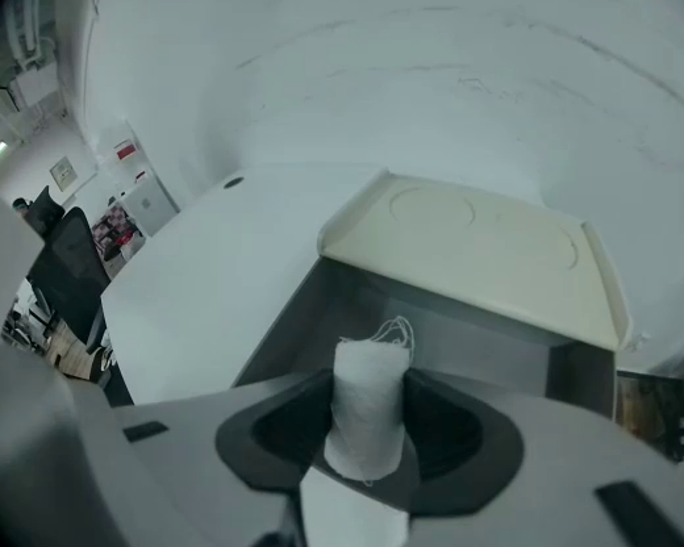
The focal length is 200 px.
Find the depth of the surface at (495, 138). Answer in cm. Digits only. 24.8
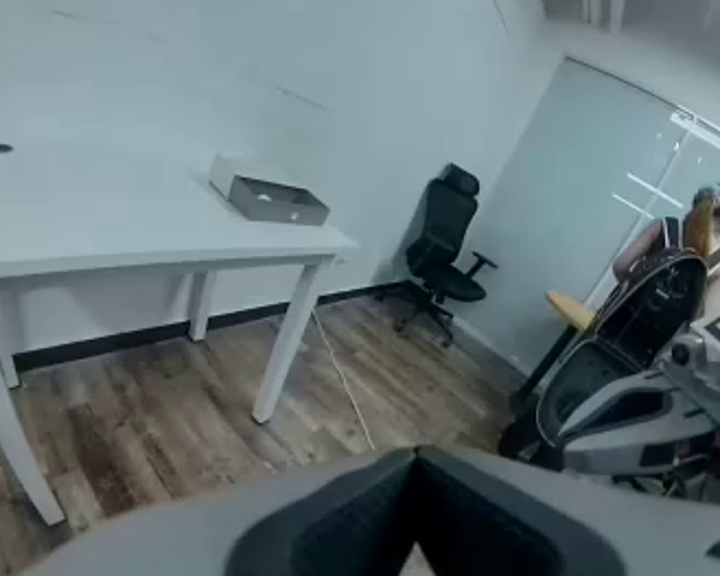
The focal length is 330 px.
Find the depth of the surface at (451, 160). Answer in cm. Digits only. 222.9
